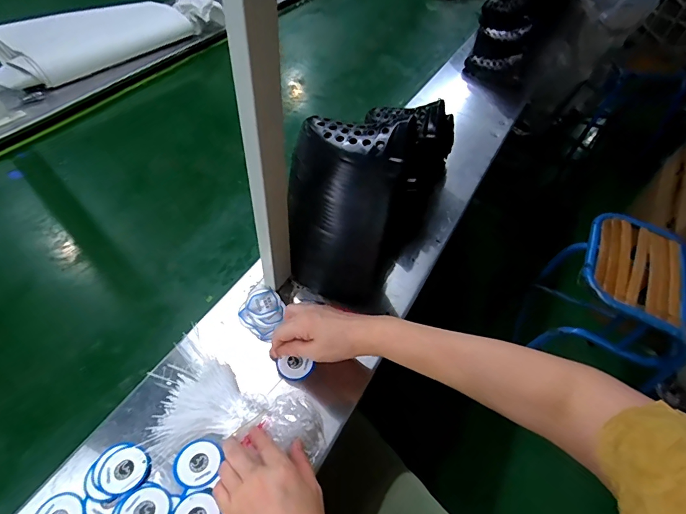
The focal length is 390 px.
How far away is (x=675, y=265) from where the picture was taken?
954mm

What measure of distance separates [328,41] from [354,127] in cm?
88.8

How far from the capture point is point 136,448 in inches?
16.86

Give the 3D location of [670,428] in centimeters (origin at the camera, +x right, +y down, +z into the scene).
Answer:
(22.4, 11.7, 26.7)

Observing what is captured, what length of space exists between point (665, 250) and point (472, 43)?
731 mm

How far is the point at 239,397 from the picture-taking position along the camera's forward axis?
46.2 cm

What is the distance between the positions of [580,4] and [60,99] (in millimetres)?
1553

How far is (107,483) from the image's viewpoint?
0.406 m

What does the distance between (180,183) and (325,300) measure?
0.384 meters

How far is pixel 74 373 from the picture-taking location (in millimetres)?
516

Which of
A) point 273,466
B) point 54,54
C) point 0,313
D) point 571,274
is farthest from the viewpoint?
point 571,274

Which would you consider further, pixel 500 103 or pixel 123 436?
pixel 500 103

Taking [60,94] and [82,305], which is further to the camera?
[60,94]

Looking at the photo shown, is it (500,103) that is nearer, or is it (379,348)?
(379,348)

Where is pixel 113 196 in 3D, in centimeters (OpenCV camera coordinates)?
(-43.1, -11.4, 73.6)

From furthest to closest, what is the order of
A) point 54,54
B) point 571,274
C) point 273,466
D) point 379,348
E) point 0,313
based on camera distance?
1. point 571,274
2. point 54,54
3. point 0,313
4. point 379,348
5. point 273,466

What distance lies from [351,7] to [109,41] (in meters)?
0.857

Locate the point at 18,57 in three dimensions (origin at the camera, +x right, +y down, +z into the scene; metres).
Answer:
(-0.623, -0.383, 0.752)

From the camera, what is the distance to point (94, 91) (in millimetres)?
846

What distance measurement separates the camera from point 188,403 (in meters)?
0.455

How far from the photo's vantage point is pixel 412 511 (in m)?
0.551

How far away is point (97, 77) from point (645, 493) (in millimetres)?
1075

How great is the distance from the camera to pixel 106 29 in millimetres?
803
